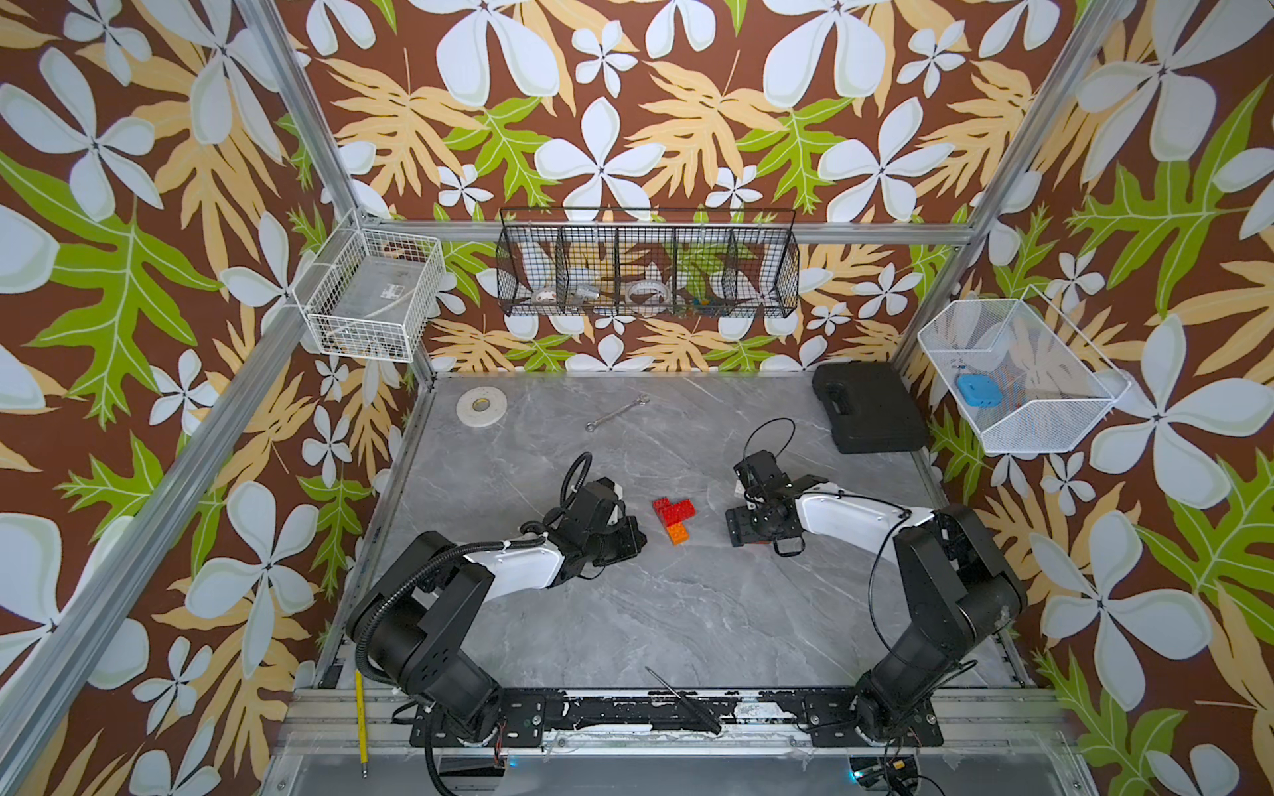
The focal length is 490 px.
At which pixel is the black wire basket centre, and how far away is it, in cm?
(619, 262), 98.5 cm
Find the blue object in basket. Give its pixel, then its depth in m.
(979, 391), 0.835 m
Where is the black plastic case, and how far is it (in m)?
(870, 406), 1.096 m
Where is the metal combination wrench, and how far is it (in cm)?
(639, 398), 119.4 cm
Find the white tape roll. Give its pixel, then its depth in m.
(480, 406), 1.157 m
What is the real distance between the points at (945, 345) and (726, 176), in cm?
60.4
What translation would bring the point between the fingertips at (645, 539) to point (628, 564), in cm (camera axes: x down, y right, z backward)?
4.9, -3.3, -0.9
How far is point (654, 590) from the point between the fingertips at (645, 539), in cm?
9.2
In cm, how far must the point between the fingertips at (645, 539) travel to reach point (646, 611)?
12.6
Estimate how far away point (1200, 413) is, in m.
0.568
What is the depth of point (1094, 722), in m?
0.709
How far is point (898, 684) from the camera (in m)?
0.613
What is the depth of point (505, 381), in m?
1.233
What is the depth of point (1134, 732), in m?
0.647
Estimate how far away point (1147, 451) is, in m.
0.630
